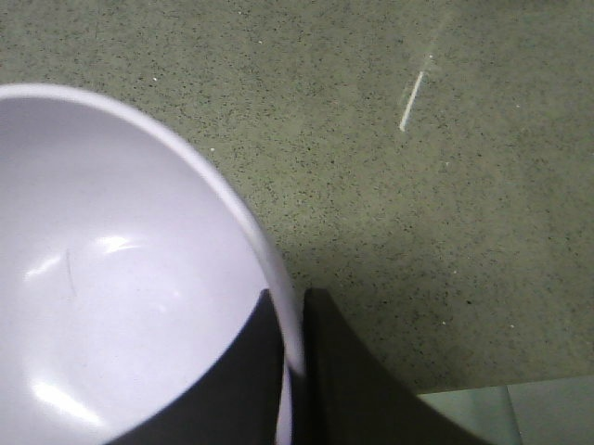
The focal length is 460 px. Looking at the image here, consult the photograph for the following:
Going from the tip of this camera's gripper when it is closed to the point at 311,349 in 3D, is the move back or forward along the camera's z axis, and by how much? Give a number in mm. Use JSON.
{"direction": "back", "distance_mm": 28}

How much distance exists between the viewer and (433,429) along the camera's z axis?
62mm

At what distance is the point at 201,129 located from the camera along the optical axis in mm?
455

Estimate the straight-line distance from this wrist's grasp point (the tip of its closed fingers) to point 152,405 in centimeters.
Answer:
6.6

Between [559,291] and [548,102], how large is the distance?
0.206 meters

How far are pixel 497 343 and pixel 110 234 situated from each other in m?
0.338

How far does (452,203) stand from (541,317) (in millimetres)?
122

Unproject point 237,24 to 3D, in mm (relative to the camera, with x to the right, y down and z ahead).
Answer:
(-65, -205, 515)

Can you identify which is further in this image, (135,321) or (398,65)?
(398,65)

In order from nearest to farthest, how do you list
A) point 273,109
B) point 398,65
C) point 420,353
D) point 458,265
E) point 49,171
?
point 49,171
point 420,353
point 458,265
point 273,109
point 398,65

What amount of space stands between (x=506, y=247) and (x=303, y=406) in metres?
0.375

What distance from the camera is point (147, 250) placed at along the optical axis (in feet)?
0.520

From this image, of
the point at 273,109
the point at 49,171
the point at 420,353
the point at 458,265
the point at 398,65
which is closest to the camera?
the point at 49,171

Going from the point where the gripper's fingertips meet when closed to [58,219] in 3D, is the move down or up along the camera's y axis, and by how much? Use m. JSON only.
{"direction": "up", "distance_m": 0.026}

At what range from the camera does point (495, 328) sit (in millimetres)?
390

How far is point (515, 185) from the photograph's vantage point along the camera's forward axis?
0.446 meters

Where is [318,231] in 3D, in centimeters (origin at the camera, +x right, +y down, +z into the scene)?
(2.1, 2.1, 41.9)

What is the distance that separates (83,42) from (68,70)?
40 mm

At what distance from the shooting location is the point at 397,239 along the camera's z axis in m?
0.419

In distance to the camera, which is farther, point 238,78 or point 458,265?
point 238,78

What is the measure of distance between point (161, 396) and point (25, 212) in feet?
0.247

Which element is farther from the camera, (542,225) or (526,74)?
(526,74)

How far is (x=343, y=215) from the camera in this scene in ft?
1.401

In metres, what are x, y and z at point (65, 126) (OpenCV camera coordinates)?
(-0.066, -0.023, 0.133)

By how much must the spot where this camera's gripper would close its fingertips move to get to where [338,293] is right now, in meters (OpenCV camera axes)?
(0.036, 0.043, 0.277)

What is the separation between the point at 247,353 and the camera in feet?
0.278

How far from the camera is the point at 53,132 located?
0.444ft
